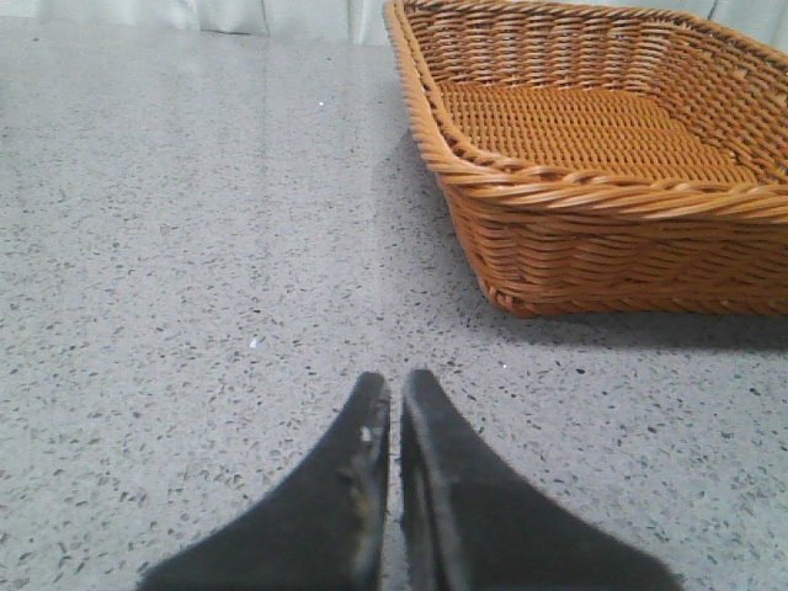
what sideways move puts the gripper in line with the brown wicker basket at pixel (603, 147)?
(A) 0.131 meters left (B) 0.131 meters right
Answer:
(B) 0.131 meters right
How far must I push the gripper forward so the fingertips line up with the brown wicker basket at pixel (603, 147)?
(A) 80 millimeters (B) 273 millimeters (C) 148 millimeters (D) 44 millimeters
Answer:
(B) 273 millimeters
